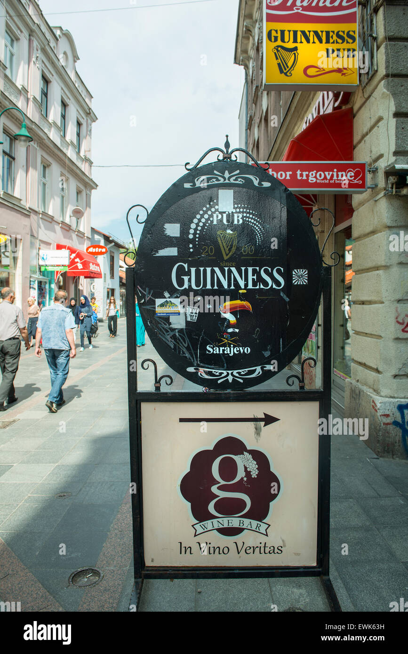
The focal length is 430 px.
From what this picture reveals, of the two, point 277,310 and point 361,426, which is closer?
point 277,310

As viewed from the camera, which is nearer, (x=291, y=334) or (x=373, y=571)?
(x=291, y=334)

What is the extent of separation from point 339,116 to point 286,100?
5811 millimetres

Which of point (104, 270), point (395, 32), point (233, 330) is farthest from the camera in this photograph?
point (104, 270)

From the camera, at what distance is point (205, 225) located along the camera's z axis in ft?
7.26

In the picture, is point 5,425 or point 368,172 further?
point 5,425

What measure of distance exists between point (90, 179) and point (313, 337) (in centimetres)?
2297

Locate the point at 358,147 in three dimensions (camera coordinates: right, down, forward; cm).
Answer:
(198, -230, 552)

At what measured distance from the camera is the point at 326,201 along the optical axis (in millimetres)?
7430

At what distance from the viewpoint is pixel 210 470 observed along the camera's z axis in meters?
2.32

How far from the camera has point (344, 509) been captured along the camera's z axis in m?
3.57

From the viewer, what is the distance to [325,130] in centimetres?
576

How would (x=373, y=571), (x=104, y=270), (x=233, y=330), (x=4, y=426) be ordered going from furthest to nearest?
(x=104, y=270)
(x=4, y=426)
(x=373, y=571)
(x=233, y=330)

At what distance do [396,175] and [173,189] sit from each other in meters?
3.42

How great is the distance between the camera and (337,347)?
7320mm

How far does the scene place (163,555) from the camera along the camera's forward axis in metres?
2.33

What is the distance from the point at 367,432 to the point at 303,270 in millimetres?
3592

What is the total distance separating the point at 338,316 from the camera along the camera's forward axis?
23.9ft

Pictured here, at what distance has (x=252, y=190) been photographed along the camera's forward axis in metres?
2.22

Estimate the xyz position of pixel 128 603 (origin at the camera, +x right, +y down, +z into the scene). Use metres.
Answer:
(-0.43, 1.58, 2.47)

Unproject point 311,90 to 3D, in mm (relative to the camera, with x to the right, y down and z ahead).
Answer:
(1323, -2902, 5297)

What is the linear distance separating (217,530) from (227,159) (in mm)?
1971

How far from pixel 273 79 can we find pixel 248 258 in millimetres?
4233
